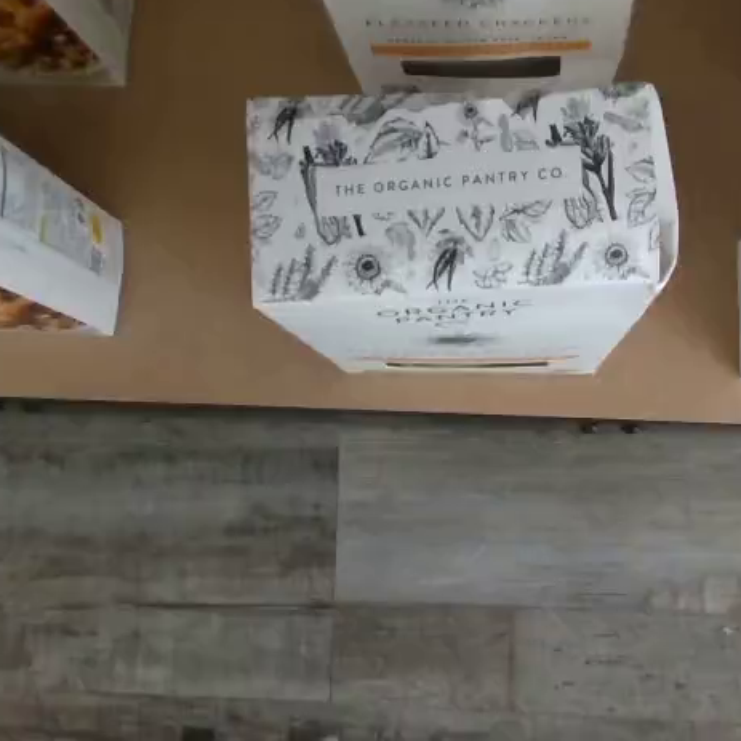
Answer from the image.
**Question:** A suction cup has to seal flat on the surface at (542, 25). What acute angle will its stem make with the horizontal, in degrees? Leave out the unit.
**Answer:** 0

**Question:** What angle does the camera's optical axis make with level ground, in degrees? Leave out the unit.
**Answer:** 80

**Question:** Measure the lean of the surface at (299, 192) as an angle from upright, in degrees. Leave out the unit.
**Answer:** 85

